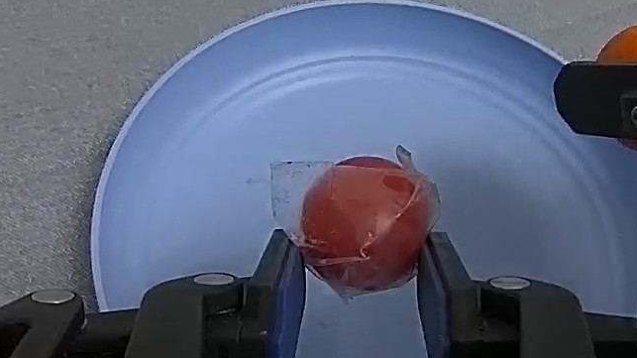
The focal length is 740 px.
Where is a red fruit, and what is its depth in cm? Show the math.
Location: (367, 214)
Opposite edges: (338, 291), (386, 160)
Apparent span = √((386 − 338)² + (291 − 160)²) = 140 px
Real span ≈ 2.9 cm
Depth = focal length × real span / apparent span = 740 × 2.9 / 140 = 15.3 cm
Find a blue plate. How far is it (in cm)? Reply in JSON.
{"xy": [328, 80], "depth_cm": 29.2}
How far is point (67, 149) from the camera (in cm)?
26.3
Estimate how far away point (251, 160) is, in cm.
26.7
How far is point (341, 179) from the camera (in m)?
0.147
